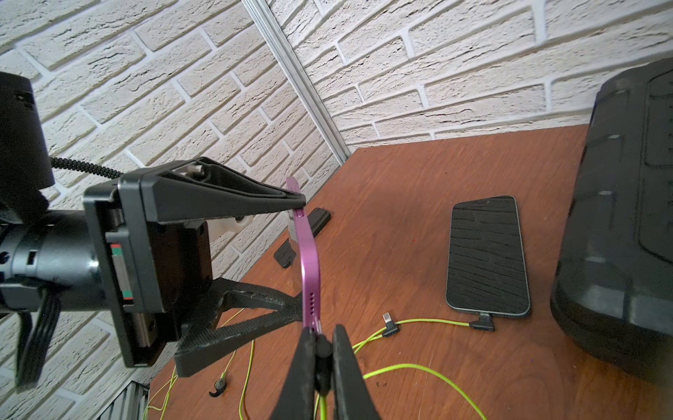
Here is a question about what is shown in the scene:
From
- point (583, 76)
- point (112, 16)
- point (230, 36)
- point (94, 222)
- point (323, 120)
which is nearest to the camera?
point (94, 222)

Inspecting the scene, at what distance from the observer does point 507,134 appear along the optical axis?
0.386 meters

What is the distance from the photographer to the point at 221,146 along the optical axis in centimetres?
55.6

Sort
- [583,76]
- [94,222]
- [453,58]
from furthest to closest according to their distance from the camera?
[453,58], [583,76], [94,222]

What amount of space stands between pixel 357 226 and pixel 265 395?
27.0cm

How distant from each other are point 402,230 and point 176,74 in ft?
1.764

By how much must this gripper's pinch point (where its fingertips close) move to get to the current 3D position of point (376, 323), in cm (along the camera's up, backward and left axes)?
(-8.0, -18.5, -6.0)

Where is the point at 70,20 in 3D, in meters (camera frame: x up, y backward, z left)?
(0.301, -0.407, 0.440)

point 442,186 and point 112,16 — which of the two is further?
point 112,16

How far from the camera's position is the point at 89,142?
43.2 cm

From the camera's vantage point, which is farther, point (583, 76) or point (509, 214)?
point (583, 76)

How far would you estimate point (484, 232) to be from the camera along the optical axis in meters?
0.275

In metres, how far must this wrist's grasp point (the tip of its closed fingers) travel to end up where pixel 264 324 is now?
0.077

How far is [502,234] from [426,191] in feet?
0.488

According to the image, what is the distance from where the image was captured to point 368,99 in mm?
554

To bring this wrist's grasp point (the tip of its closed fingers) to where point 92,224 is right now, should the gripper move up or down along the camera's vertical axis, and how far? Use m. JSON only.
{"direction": "up", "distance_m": 0.042}

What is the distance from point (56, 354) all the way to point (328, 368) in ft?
2.121

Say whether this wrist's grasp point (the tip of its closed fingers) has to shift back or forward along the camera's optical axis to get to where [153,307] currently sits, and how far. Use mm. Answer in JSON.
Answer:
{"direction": "forward", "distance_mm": 30}

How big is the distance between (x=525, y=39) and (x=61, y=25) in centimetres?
72.3

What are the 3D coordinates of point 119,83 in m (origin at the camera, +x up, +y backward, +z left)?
(0.217, -0.448, 0.390)

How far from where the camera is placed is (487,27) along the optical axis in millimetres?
325

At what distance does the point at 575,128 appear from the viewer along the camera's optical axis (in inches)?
12.47

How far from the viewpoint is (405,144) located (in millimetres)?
555

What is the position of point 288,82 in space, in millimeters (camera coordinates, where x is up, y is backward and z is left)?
(312, -637, 98)

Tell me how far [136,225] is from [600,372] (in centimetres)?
30.1

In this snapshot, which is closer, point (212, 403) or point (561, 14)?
point (561, 14)

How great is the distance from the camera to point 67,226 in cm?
12.8
